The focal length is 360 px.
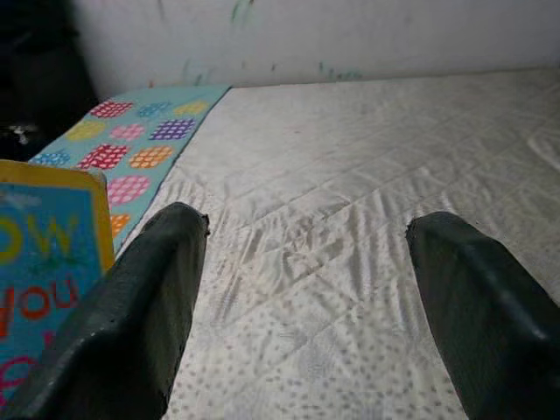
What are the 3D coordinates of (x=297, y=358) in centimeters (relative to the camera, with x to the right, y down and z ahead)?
(2.3, 20.8, 49.1)

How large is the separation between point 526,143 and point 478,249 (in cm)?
101.1

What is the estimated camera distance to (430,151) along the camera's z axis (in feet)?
2.941

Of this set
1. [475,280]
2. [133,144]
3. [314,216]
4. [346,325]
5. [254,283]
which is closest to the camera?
[475,280]

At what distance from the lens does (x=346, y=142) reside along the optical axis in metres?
0.981

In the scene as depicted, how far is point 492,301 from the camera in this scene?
0.064 m

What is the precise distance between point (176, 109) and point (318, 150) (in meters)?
0.618

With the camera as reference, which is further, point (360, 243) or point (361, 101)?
point (361, 101)

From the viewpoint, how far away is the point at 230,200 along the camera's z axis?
0.814 metres

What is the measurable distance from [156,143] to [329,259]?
0.718 meters

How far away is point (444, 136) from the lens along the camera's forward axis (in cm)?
95.5

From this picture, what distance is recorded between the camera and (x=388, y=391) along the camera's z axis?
1.456ft

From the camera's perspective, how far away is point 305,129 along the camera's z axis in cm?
107.4

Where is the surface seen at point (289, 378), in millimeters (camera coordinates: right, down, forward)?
(11, 225, 470)

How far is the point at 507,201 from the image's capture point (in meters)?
0.718

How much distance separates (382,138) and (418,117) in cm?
17.4

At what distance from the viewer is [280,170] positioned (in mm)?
897

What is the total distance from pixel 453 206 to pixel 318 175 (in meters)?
0.304

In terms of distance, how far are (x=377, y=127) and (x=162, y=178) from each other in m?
0.620

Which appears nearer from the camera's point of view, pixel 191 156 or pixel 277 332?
pixel 277 332

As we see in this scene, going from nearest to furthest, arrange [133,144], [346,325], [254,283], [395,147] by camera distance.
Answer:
[346,325] → [254,283] → [395,147] → [133,144]

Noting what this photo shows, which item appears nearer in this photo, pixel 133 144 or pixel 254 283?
pixel 254 283

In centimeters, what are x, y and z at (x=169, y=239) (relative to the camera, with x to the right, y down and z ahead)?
(-2.3, 0.7, 7.5)
